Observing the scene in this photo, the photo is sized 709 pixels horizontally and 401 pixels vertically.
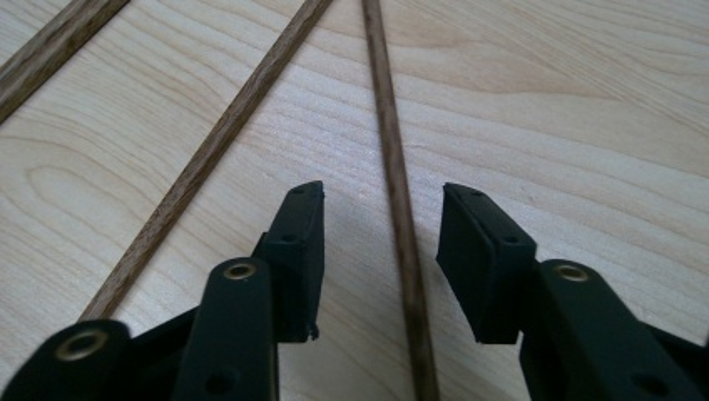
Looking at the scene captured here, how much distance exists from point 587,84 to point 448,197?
0.09 meters

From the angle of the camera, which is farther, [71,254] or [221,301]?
[71,254]

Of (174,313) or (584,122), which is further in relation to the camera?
(584,122)

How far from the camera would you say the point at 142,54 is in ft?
0.46

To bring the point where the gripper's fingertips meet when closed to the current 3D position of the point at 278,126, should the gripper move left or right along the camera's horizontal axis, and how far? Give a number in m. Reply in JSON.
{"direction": "left", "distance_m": 0.036}

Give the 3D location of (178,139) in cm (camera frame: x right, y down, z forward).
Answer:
(-6.3, -2.2, 12.9)

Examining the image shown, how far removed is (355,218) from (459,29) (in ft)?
0.30

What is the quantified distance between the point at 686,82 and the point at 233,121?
0.571 feet

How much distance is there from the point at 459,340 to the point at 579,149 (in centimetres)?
8.1

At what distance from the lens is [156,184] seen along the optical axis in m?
0.12

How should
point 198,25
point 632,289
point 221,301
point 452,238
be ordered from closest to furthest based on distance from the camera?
point 221,301 < point 452,238 < point 632,289 < point 198,25

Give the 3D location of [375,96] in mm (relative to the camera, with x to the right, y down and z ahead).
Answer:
(8, -39, 136)

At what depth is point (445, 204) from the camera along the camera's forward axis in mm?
94

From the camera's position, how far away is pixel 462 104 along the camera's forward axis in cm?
13.6

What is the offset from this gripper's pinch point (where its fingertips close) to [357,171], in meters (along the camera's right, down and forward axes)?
(-0.008, -0.017, 0.014)

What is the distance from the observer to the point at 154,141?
12.9cm

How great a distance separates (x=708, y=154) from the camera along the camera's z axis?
13.0 cm

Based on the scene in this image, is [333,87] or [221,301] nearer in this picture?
[221,301]

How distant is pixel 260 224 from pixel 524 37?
12.7 cm

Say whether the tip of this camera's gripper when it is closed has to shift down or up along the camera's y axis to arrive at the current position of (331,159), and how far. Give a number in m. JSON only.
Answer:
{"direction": "up", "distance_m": 0.021}

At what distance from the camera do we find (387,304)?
0.11m

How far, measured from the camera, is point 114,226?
11.9 cm

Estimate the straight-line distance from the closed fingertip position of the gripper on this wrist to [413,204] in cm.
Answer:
1.6

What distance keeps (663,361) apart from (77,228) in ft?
0.49

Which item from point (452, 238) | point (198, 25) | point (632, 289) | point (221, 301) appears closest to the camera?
point (221, 301)

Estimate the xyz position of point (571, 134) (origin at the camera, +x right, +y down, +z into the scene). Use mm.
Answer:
(79, -24, 132)

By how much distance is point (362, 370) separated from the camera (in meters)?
0.10
